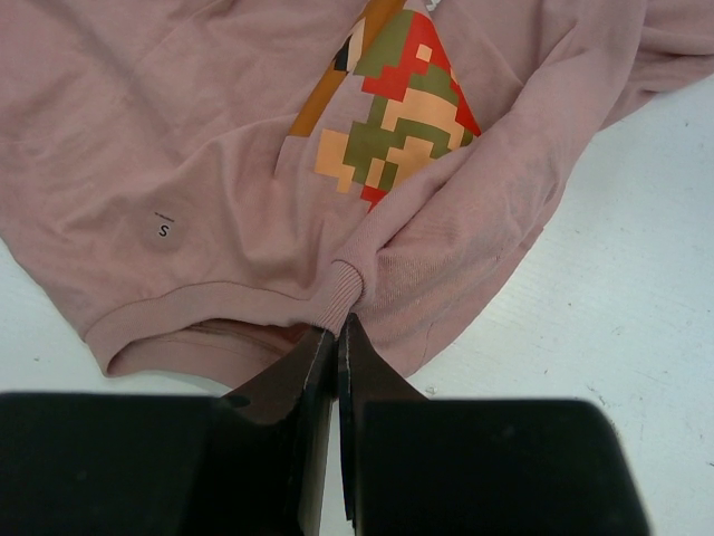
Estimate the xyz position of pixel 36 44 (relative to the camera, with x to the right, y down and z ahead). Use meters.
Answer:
(-0.188, -0.135, 0.253)

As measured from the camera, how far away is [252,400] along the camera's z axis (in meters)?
0.075

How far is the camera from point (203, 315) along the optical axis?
0.757 feet

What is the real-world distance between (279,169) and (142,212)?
0.081m

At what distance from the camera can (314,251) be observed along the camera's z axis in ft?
0.738

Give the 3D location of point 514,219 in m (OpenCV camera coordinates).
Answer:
(0.071, -0.025, 0.195)

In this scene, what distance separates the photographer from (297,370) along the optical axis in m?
0.094

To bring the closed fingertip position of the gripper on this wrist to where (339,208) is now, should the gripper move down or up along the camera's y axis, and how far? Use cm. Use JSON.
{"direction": "up", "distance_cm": 5.1}

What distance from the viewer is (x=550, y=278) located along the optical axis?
0.268 metres

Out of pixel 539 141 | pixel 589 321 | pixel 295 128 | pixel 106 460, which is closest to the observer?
pixel 106 460

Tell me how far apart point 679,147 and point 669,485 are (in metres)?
0.211

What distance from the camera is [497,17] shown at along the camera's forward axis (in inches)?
9.95

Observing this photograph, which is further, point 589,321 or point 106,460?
point 589,321

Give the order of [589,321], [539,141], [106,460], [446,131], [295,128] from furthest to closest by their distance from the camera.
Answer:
1. [589,321]
2. [295,128]
3. [446,131]
4. [539,141]
5. [106,460]

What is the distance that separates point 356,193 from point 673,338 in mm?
218

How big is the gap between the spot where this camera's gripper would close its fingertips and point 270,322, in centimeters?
7.8

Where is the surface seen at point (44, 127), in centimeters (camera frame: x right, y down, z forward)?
(-18.2, -8.5, 25.1)

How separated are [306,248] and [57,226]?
0.483 ft

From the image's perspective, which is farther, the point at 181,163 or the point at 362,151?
the point at 181,163

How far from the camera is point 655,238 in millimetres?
272

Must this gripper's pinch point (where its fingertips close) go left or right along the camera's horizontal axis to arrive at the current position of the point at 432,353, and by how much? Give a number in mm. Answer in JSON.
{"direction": "right", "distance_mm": 46}

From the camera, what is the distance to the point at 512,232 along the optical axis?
0.645ft

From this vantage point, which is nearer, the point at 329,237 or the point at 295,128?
the point at 329,237

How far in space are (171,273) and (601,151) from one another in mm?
272

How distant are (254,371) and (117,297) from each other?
0.289 feet

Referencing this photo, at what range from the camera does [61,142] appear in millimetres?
250

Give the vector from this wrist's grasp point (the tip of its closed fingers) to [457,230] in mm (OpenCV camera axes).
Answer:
(48, -35, 31)
